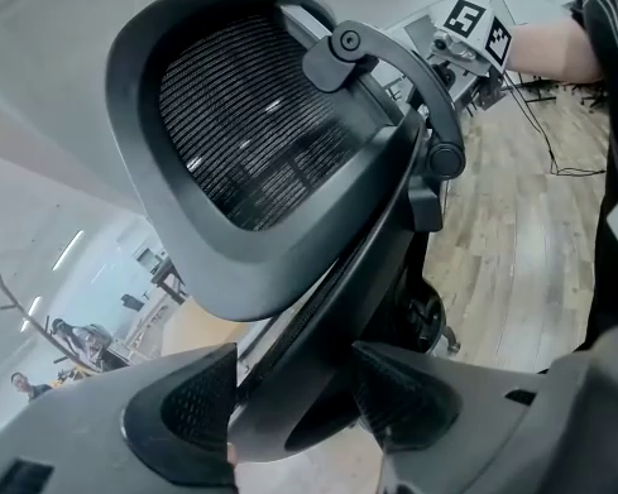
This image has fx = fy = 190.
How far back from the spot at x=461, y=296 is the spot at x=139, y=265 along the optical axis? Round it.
347 cm

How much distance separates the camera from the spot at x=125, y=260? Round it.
398 cm

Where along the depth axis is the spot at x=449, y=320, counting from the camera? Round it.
88 cm

